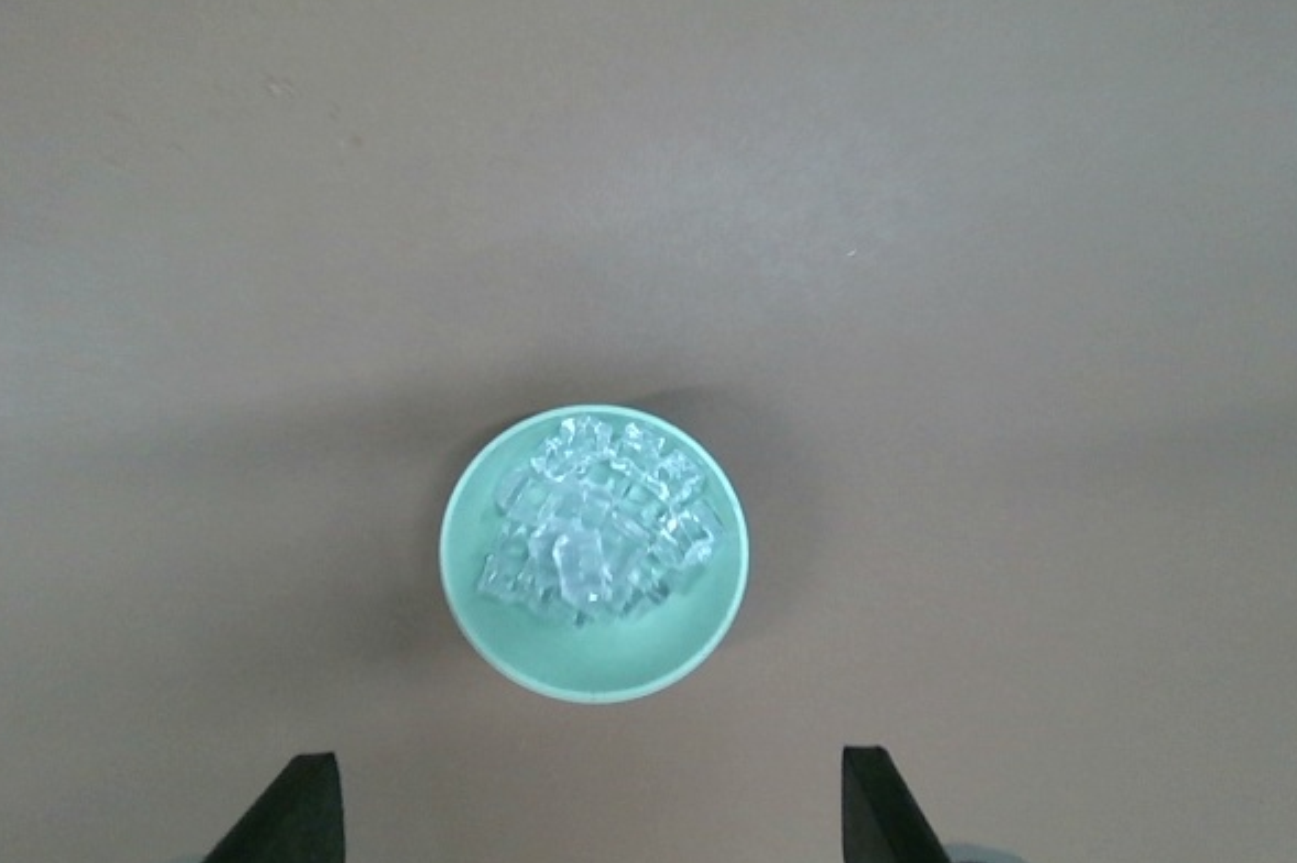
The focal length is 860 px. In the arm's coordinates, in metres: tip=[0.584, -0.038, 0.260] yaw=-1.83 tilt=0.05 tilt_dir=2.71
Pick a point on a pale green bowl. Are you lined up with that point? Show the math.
Pale green bowl: pixel (602, 661)
Spot straight below the gripper: (623, 503)
Error right in the picture: about -0.011 m
Error up in the picture: about -0.073 m
Picture right, in the arm's axes = (cos(yaw), sin(yaw)) = (cos(-1.83), sin(-1.83)) = (-0.256, -0.967)
Picture up, in the arm's axes = (-sin(yaw), cos(yaw)) = (0.967, -0.256)
Move = error right * picture right + error up * picture up = -0.011 * (-0.256, -0.967) + (-0.073) * (0.967, -0.256) = (-0.068, 0.029) m
Goal = tip + move = (0.584, -0.038) + (-0.068, 0.029) = (0.516, -0.009) m
Length of the move = sqrt((-0.068)^2 + 0.029^2) = 0.074 m
Lined up (within 0.02 m)? 0.074 >= 0.02, so no
